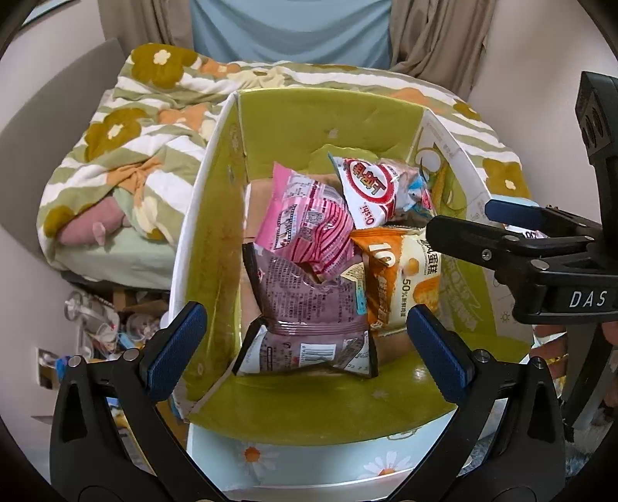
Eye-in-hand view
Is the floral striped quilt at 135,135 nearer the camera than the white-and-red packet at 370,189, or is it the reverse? The white-and-red packet.
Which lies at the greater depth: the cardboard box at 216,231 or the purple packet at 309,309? The cardboard box.
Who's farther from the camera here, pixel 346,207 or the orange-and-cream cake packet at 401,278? Pixel 346,207.
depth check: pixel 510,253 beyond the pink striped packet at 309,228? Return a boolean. False
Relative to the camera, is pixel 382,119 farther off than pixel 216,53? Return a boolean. False
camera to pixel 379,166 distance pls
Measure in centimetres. Approximately 23.7 cm.
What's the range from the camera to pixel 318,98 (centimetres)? Approximately 24.3 cm.
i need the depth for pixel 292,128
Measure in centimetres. Approximately 26.8 cm.
